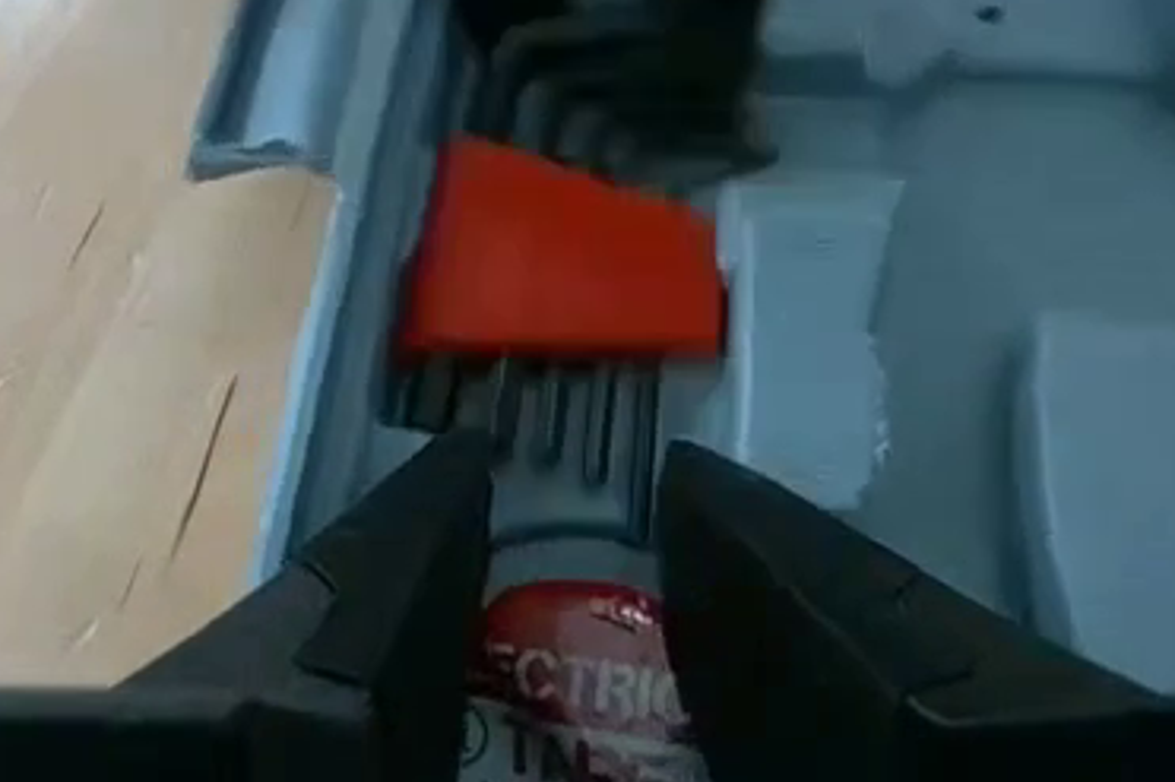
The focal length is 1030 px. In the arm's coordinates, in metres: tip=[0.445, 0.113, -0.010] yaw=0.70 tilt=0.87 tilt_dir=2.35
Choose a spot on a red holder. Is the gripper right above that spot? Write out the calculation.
Red holder: at (558, 264)
Spot straight below the gripper: (566, 486)
Error right in the picture ~ 0.001 m
Error up in the picture ~ 0.026 m
Picture right, in the arm's axes = (cos(yaw), sin(yaw)) = (cos(0.70), sin(0.70)) = (0.765, 0.644)
Picture up, in the arm's axes = (-sin(yaw), cos(yaw)) = (-0.644, 0.765)
Move = error right * picture right + error up * picture up = 0.001 * (0.765, 0.644) + 0.026 * (-0.644, 0.765) = (-0.016, 0.021) m
Goal = tip + move = (0.445, 0.113) + (-0.016, 0.021) = (0.429, 0.134) m
Distance to move = sqrt((-0.016)**2 + 0.021**2) = 0.026 m
Lined up (within 0.02 m)? 0.026 >= 0.02, so no
